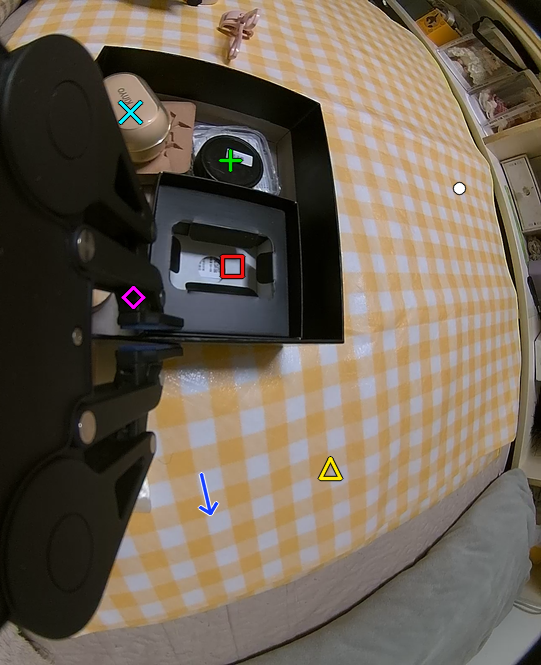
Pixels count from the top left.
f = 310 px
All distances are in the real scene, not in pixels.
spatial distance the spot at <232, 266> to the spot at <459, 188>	41.7 cm
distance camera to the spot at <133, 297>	8.6 cm
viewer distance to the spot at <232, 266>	20.8 cm
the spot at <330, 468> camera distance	25.5 cm
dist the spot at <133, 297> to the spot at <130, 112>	13.7 cm
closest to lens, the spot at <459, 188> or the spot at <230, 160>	the spot at <230, 160>
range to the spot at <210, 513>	20.7 cm
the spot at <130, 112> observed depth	13.6 cm
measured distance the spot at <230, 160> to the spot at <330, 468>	26.4 cm
